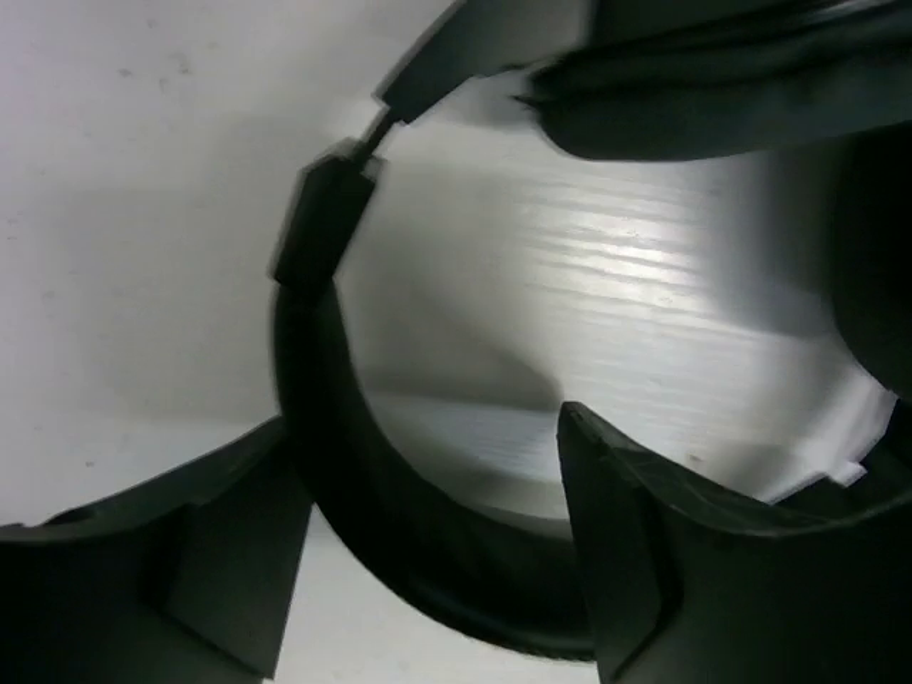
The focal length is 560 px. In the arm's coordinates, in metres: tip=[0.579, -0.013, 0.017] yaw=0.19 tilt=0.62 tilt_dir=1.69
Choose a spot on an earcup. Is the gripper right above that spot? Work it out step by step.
Earcup: at (872, 278)
Spot straight below the gripper: (431, 403)
Error right in the image ≈ 0.108 m
Error up in the image ≈ 0.034 m
Image right, in the arm's axes = (cos(yaw), sin(yaw)) = (cos(0.19), sin(0.19)) = (0.982, 0.189)
Image up, in the arm's axes = (-sin(yaw), cos(yaw)) = (-0.189, 0.982)
Move = error right × image right + error up × image up = 0.108 × (0.982, 0.189) + 0.034 × (-0.189, 0.982) = (0.100, 0.054) m
Target = tip + move = (0.579, -0.013) + (0.100, 0.054) = (0.679, 0.041) m
Distance to move = √(0.100² + 0.054²) = 0.114 m
Lined up (within 0.02 m)? 0.114 ≥ 0.02, so no
